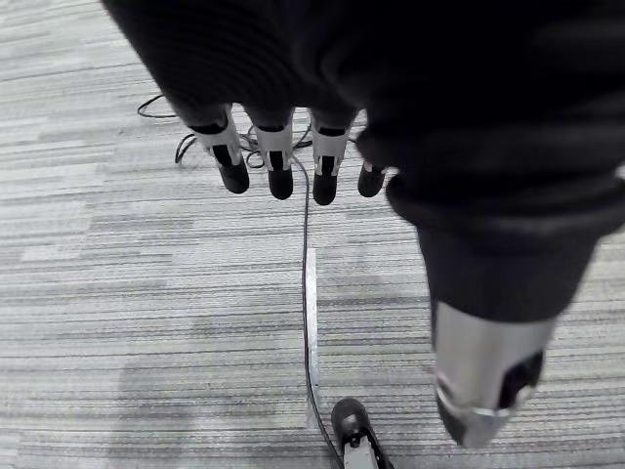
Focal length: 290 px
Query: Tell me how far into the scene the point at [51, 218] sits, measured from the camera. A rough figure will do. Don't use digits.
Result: Sixty-six centimetres.
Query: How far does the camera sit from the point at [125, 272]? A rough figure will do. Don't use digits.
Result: Fifty-nine centimetres.
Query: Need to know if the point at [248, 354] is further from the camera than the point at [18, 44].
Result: No.
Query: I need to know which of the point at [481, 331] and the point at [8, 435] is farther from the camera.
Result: The point at [8, 435].
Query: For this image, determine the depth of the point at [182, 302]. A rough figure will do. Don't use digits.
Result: Fifty-five centimetres.
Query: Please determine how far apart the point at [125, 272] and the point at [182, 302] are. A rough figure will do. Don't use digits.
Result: Fifteen centimetres.
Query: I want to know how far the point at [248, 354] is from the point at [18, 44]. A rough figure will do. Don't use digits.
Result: One hundred thirty-three centimetres.
